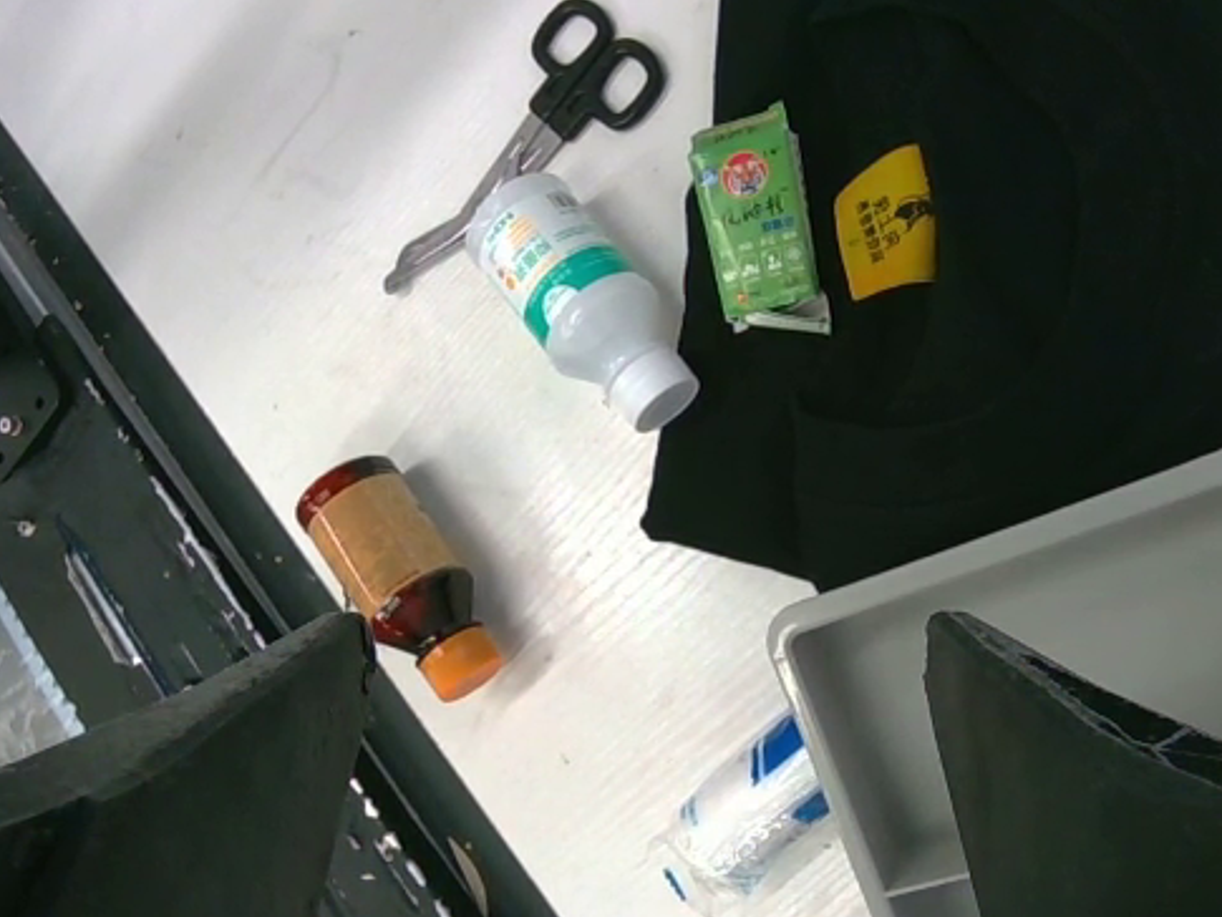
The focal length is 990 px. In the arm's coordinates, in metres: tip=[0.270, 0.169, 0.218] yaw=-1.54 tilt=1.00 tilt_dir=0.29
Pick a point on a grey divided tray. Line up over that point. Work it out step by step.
Grey divided tray: at (1187, 590)
Spot straight below the gripper: (834, 604)
Gap right in the image: about 0.095 m
Gap up in the image: about 0.003 m
Image right, in the arm's axes = (cos(yaw), sin(yaw)) = (cos(-1.54), sin(-1.54)) = (0.031, -1.000)
Image up, in the arm's axes = (-sin(yaw), cos(yaw)) = (1.000, 0.031)
Move = gap right * image right + gap up * image up = 0.095 * (0.031, -1.000) + 0.003 * (1.000, 0.031) = (0.006, -0.095) m
New position = tip + move = (0.270, 0.169) + (0.006, -0.095) = (0.276, 0.074) m
Length of the move = sqrt(0.006^2 + (-0.095)^2) = 0.095 m
Lined up to begin with (within 0.02 m)? 0.095 >= 0.02, so no
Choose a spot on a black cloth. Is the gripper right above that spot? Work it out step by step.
Black cloth: at (1187, 119)
Spot straight below the gripper: (834, 604)
Gap right in the image: about 0.098 m
Gap up in the image: about 0.140 m
Image right, in the arm's axes = (cos(yaw), sin(yaw)) = (cos(-1.54), sin(-1.54)) = (0.031, -1.000)
Image up, in the arm's axes = (-sin(yaw), cos(yaw)) = (1.000, 0.031)
Move = gap right * image right + gap up * image up = 0.098 * (0.031, -1.000) + 0.140 * (1.000, 0.031) = (0.143, -0.094) m
New position = tip + move = (0.270, 0.169) + (0.143, -0.094) = (0.413, 0.075) m
Length of the move = sqrt(0.143^2 + (-0.094)^2) = 0.171 m
Lined up (within 0.02 m)? 0.171 >= 0.02, so no
